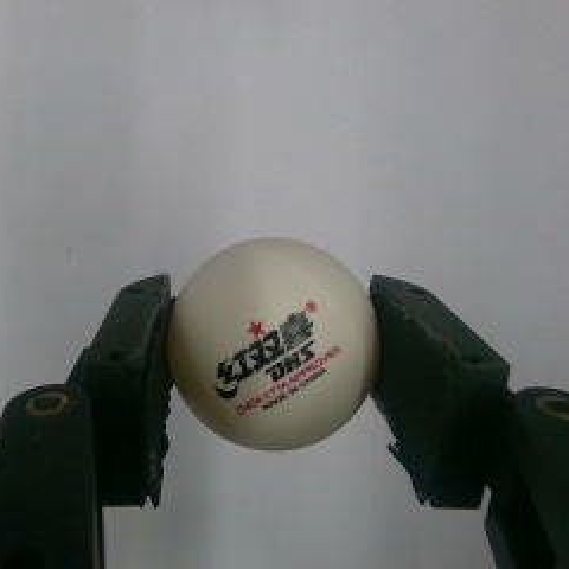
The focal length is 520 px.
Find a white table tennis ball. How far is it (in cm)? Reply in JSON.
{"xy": [271, 318], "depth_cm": 8.3}
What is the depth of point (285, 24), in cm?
24.4
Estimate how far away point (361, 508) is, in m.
0.24
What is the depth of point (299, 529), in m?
0.24
